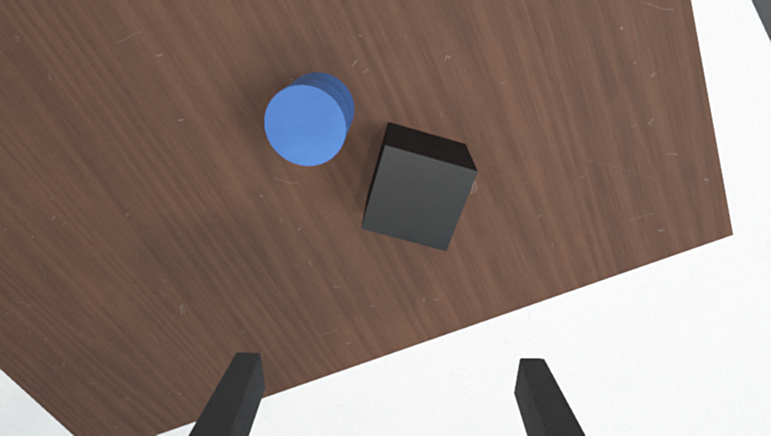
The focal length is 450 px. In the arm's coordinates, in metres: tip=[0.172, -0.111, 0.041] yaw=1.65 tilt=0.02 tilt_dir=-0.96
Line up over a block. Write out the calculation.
Block: pixel (418, 187)
Spot straight below the gripper: (396, 183)
Gap right in the image ~ 0.010 m
Gap up in the image ~ -0.002 m
Image right, in the arm's axes = (cos(yaw), sin(yaw)) = (cos(1.65), sin(1.65)) = (-0.079, 0.997)
Image up, in the arm's axes = (-sin(yaw), cos(yaw)) = (-0.997, -0.079)
Move = gap right * image right + gap up * image up = 0.010 * (-0.079, 0.997) + (-0.002) * (-0.997, -0.079) = (0.001, 0.010) m
Goal = tip + move = (0.172, -0.111) + (0.001, 0.010) = (0.173, -0.101) m
Distance to move = sqrt(0.001**2 + 0.010**2) = 0.010 m
Lined up already (within 0.02 m)? 0.010 < 0.02, so yes
